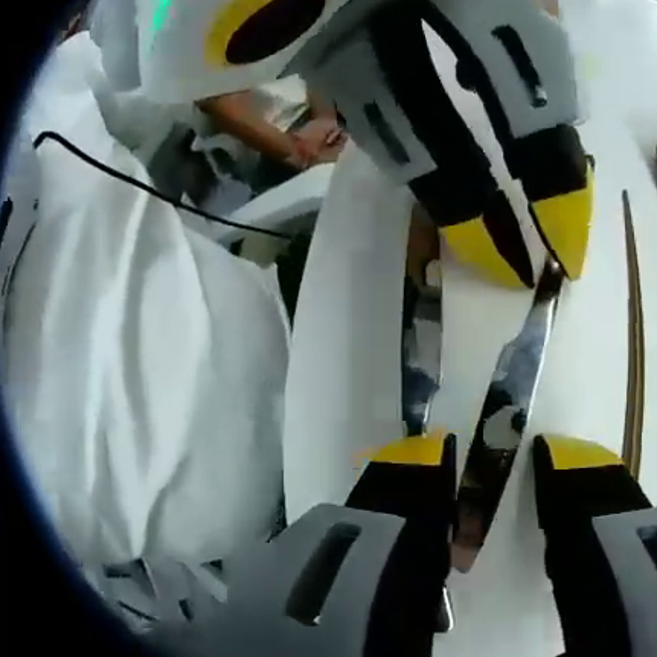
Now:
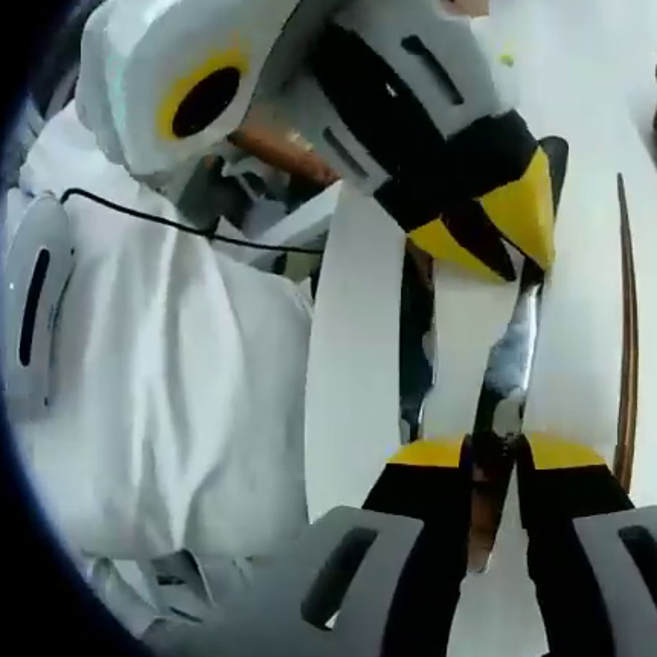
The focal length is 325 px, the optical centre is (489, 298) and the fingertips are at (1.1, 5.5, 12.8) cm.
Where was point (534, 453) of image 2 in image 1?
[553, 453]
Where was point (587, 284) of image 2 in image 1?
[595, 294]
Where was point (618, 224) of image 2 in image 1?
[624, 239]
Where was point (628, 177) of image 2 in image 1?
[633, 195]
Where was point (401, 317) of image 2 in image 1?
[403, 315]
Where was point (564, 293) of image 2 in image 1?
[576, 301]
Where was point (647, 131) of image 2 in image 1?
[649, 155]
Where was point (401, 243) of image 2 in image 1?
[404, 238]
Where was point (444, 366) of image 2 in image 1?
[450, 366]
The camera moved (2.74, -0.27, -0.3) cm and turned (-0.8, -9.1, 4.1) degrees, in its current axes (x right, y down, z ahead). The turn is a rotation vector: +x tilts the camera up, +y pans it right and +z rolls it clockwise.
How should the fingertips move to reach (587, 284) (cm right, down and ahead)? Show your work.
Same point in image 1: (595, 294)
Lens distortion: small
Without the rotation = (595, 294) rotated by (0.8, 9.1, -4.1) degrees = (655, 279)
Shift in x = 655 − 587 = 68 px
Pixels from centre = 655 − 489 = 166 px
Depth = (focal length × move right − pixels from centre × move ahead) / shift = (325 × 2.74 − 166 × (-0.3)) / 68 = (890.5 − (-49.8)) / 68 = 940.3 / 68 = 13.8 cm
Right of the camera = (x − centre x) × depth / focal length = (587 − 489) × 13.8 / 325 = 4.2 cm
Down from the camera = (y − centre y) × depth / focal length = (284 − 298) × 13.8 / 325 = -0.6 cm
Offset = (right, down, depth) − fingertips = (4.2, -0.6, 13.8) − (1.1, 5.5, 12.8) = (3.1, -6.1, 1.0) cm
Between the fingers? no
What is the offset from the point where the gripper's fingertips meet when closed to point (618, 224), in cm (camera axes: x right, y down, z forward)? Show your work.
Same point in image 1: (624, 239)
Lens distortion: small
Without the rotation = (624, 239) rotated by (0.8, 9.1, -4.1) degrees = (685, 217)
Shift in x = 685 − 618 = 67 px
Pixels from centre = 685 − 489 = 196 px
Depth = (focal length × move right − pixels from centre × move ahead) / shift = (325 × 2.74 − 196 × (-0.3)) / 67 = (890.5 − (-58.8)) / 67 = 949.3 / 67 = 14.2 cm
Right of the camera ≈ 6.1 cm
Down from the camera ≈ -3.5 cm
Offset = (right, down, depth) − fingertips = (6.1, -3.5, 14.2) − (1.1, 5.5, 12.8) = (5.0, -9.0, 1.4) cm
Between the fingers? no
